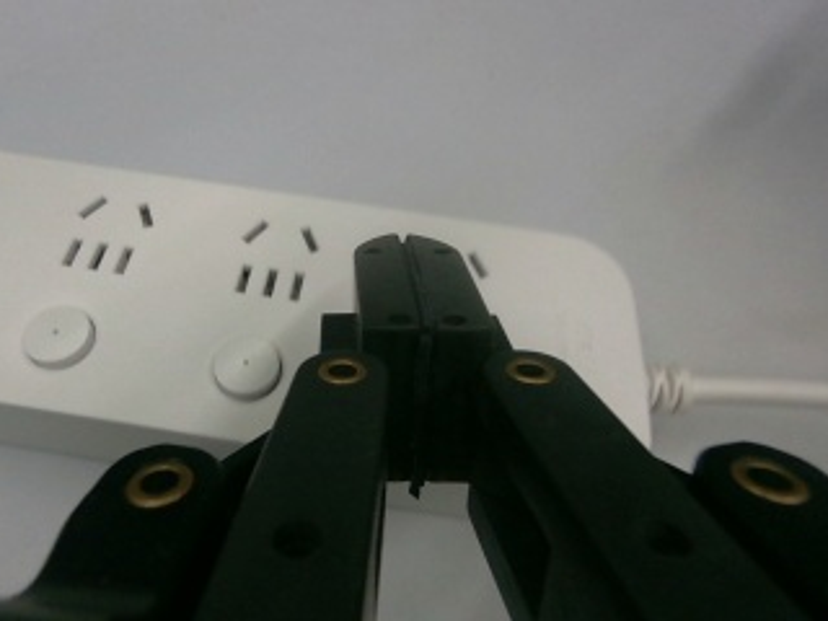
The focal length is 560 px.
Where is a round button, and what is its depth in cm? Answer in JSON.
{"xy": [58, 335], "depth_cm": 12.2}
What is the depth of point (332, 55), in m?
0.228
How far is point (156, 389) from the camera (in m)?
0.119
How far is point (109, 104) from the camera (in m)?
0.206
